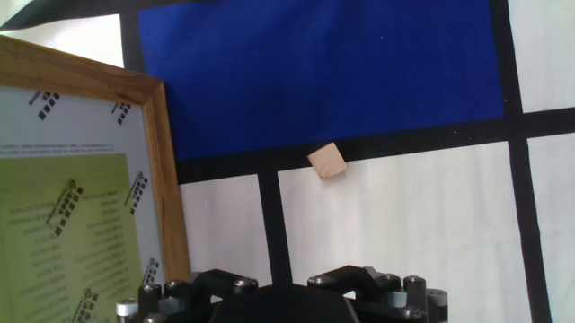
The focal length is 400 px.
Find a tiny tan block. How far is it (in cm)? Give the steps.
Pixel: (326, 160)
Edges: (315, 169), (341, 154)
Apparent span = √((341 - 315)² + (169 - 154)²) = 30 px
True span ≈ 2.9 cm
Depth = focal length × true span / apparent span = 400 × 2.9 / 30 = 38.7 cm
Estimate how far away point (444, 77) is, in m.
0.428
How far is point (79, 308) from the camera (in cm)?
28.8
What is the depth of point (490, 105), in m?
0.429
